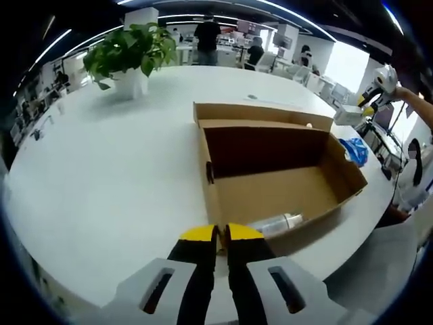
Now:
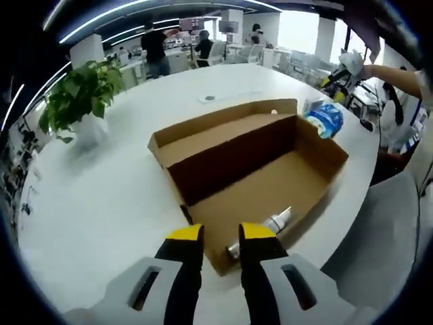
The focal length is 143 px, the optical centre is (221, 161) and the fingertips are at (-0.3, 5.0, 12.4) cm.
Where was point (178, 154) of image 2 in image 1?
[216, 123]
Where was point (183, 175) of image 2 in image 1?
[216, 143]
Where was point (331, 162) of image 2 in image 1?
[350, 185]
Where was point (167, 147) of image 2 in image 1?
[203, 119]
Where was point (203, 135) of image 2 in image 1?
[240, 121]
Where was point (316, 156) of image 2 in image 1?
[337, 177]
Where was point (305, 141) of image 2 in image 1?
[331, 159]
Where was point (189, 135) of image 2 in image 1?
[228, 118]
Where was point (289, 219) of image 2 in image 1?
[298, 223]
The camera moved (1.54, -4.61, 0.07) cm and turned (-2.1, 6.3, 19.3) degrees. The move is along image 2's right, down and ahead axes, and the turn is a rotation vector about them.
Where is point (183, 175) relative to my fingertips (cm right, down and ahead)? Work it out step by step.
In image 1: (216, 143)
Lens distortion: small
Corrected for the turn = (216, 143) rotated by (2.1, -6.3, -19.3) degrees = (194, 143)
Parallax in y = 143 - 175 = -32 px
Pixels from centre = 143 - 161 = -18 px
Depth = (focal length * move down - pixels from centre * move ahead) / parallax = (143 * (-4.61) - (-18) * 0.07) / (-32) = (-659.23 - (-1.26)) / (-32) = -657.97 / (-32) = 20.6 cm
Right of the camera: about -5.8 cm
Down from the camera: about 2.0 cm
Offset = (right, down, depth) - fingertips = (-5.8, 2.0, 20.6) - (-0.3, 5.0, 12.4) = (-5.5, -3.0, 8.2) cm
Between the fingers? no
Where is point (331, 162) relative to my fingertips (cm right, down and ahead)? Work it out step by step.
In image 1: (350, 185)
Lens distortion: too large to triangulate
Estimated depth: about 23.8 cm
Right of the camera: about 23.4 cm
Down from the camera: about 0.2 cm
Offset = (right, down, depth) - fingertips = (23.4, 0.2, 23.8) - (-0.3, 5.0, 12.4) = (23.7, -4.8, 11.4) cm
Between the fingers? no
